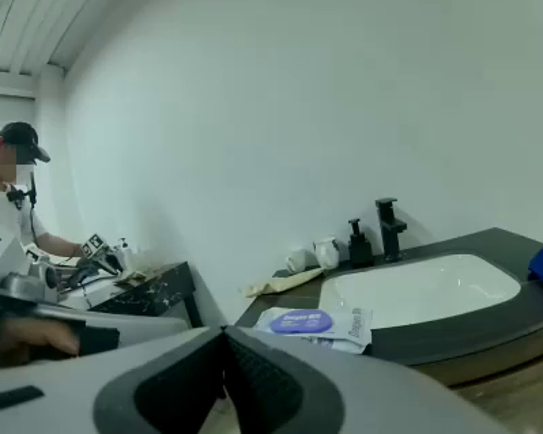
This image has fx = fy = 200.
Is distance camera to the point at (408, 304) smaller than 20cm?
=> No
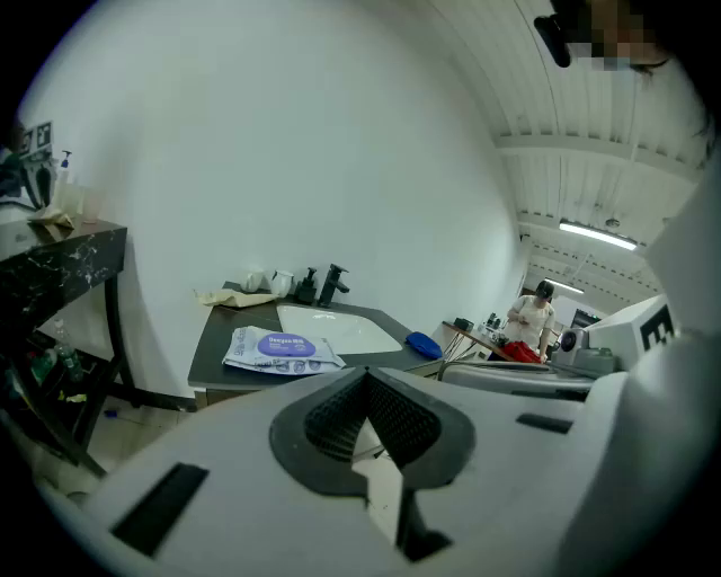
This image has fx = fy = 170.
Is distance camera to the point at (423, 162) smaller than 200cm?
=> Yes
